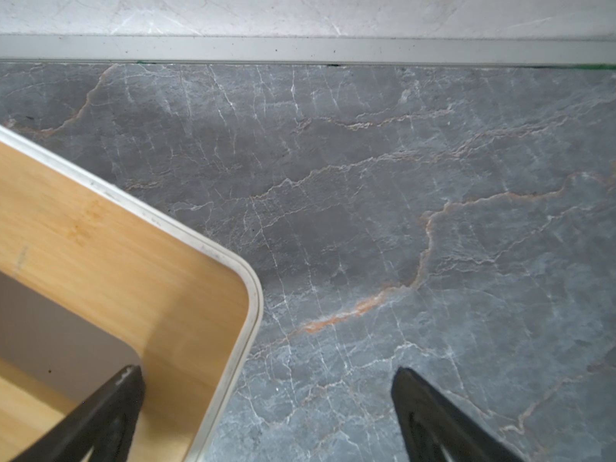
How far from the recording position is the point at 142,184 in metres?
0.155

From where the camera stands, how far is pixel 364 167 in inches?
7.20

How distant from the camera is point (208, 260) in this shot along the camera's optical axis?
0.326 ft

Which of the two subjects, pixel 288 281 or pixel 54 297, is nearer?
pixel 54 297

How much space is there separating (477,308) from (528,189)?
0.086 meters

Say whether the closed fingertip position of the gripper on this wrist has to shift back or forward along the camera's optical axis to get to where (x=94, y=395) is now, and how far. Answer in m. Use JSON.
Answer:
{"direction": "back", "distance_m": 0.028}

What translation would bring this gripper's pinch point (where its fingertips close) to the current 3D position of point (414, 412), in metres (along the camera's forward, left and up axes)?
(-0.005, -0.047, -0.004)

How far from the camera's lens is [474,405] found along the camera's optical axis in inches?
6.69

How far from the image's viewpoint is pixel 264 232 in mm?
163

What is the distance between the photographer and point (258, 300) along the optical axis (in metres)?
0.103

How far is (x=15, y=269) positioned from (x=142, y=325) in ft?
0.193

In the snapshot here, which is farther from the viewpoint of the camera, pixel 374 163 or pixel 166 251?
pixel 374 163

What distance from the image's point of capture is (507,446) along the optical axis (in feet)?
0.555

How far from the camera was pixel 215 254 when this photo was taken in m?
0.100

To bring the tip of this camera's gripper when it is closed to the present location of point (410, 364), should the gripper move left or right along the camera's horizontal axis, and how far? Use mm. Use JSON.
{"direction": "right", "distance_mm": 73}

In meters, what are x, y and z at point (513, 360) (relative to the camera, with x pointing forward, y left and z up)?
(0.179, -0.124, -0.074)

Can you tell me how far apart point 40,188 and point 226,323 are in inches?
3.73

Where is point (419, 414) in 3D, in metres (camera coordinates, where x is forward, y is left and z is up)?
(0.086, -0.034, -0.053)

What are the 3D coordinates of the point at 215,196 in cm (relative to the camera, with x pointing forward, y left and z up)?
(16.2, 6.1, 2.1)

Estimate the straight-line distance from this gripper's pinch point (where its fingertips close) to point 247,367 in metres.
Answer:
0.065

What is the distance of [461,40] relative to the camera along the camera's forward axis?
0.700 feet

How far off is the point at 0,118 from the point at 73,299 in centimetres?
15.7

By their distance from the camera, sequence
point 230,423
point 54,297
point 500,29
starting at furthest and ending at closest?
point 500,29 → point 230,423 → point 54,297

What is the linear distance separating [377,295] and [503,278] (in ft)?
0.274

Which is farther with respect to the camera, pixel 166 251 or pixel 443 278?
pixel 443 278

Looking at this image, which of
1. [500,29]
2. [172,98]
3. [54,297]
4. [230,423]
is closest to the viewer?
[54,297]

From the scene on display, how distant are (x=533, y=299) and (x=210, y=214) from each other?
0.699 ft
